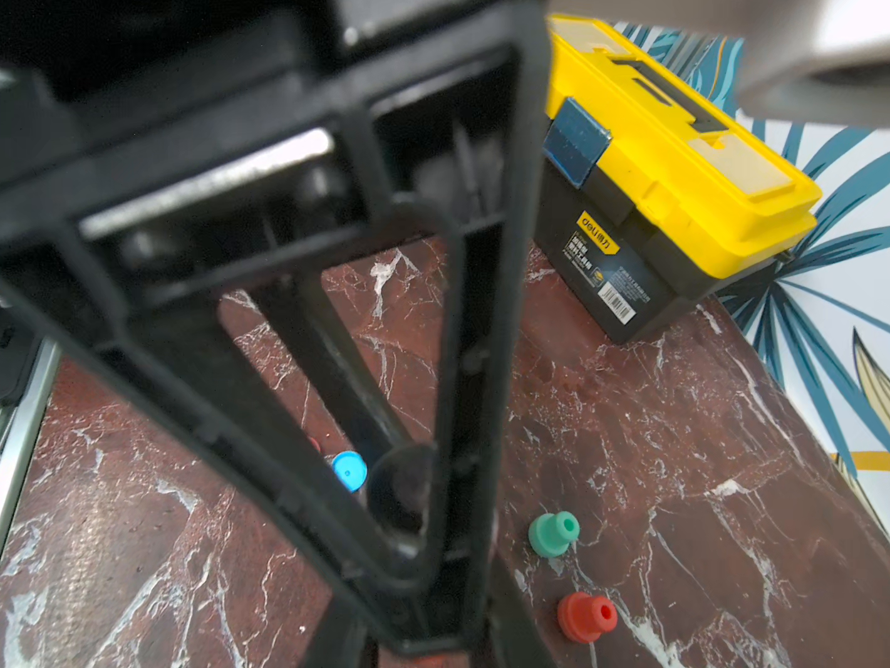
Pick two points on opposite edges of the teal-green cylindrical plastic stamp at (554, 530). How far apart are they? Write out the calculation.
Actual span ≈ 3.8 cm
Opposite edges: (535, 550), (571, 514)
Apparent span = √((571 - 535)² + (550 - 514)²) = 51 px
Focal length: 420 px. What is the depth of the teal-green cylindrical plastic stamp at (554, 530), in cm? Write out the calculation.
Distance from the camera = focal length × actual span / apparent span = 420 × 3.8 / 51 = 31.3 cm
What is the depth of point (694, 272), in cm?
35.3
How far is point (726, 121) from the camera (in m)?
0.432
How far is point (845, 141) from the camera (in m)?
0.470
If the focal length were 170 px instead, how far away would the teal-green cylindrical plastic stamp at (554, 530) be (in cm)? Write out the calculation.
Distance from the camera = focal length × actual span / apparent span = 170 × 3.8 / 51 = 12.7 cm
